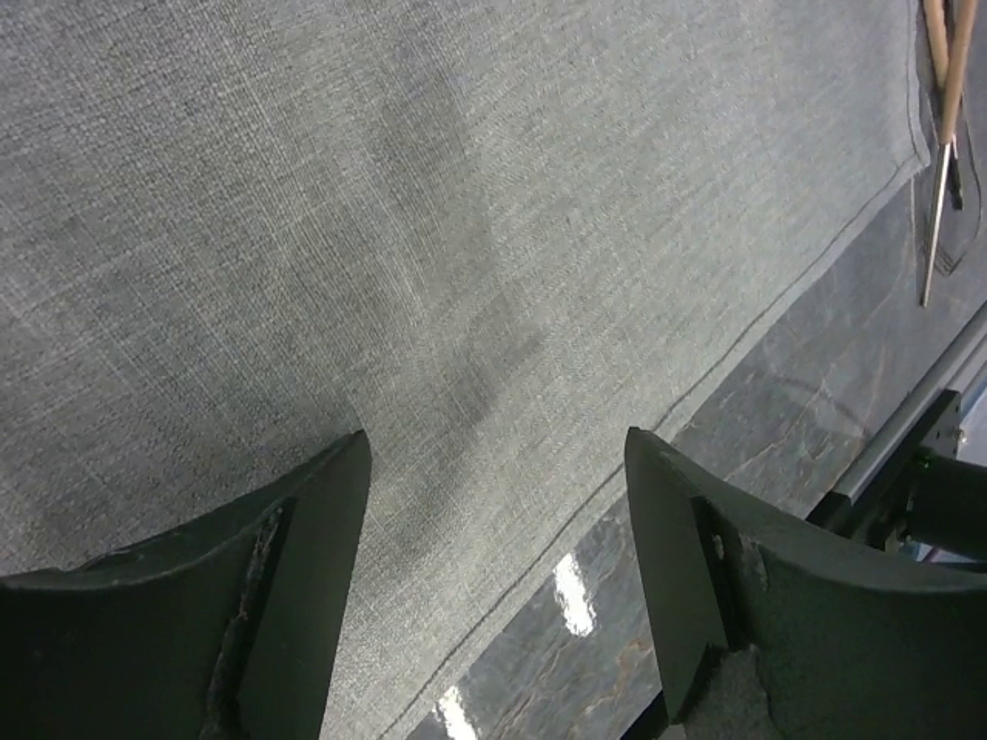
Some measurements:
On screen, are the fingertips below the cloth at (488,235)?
Yes.

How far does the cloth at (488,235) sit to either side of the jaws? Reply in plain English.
To be in line with the cloth, the fingertips should slide 2 millimeters left.

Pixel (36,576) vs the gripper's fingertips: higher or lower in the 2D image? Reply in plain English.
Pixel (36,576) is lower in the 2D image.

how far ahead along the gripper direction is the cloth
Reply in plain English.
The fingertips would draw even with the cloth after a forward move of 56 millimeters.

